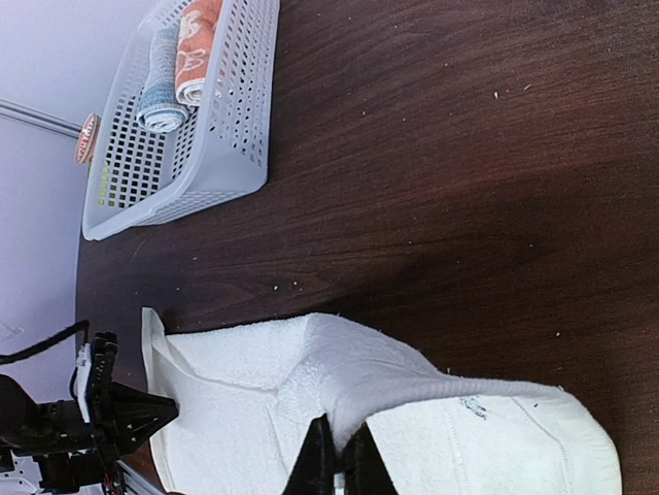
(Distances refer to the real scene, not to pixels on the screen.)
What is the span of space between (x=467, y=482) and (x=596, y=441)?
0.277 feet

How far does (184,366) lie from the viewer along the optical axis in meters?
0.340

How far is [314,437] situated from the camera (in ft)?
0.258

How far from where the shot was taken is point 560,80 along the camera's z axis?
18.4 centimetres

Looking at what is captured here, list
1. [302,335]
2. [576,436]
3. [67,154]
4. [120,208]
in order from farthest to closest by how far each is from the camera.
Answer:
[67,154] → [120,208] → [302,335] → [576,436]

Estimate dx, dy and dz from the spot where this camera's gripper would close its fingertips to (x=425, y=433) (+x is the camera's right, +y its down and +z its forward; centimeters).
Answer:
(5.7, 6.6, 10.5)

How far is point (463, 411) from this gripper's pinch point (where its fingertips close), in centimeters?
13.0

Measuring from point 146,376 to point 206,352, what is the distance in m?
0.167

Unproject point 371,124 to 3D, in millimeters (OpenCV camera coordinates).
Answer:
(29, -95, 264)

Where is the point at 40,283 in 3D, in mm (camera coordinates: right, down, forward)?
(-687, 88, 611)

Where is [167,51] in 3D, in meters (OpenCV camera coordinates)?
(-0.219, -0.255, 0.373)

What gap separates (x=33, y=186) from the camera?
0.621m

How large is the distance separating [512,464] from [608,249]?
14.0cm

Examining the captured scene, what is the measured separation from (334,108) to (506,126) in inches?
5.79

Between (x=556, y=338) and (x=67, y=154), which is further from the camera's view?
(x=67, y=154)

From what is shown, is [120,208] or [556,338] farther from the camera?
[120,208]

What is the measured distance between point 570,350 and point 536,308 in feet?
0.108

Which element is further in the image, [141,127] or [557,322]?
[141,127]

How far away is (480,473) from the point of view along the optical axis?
0.174 m

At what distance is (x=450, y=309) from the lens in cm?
20.9

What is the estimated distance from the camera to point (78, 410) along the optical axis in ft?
0.877

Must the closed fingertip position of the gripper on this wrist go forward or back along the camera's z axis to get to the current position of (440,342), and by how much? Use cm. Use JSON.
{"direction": "forward", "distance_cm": 11.7}

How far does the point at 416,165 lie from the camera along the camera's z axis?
0.237 m

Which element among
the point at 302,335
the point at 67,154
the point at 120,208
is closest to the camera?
the point at 302,335

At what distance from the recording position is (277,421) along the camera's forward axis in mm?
265

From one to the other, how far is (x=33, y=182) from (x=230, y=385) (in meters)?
0.768

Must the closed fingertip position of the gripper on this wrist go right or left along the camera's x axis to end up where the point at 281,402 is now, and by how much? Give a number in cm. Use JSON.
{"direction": "left", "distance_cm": 4.5}
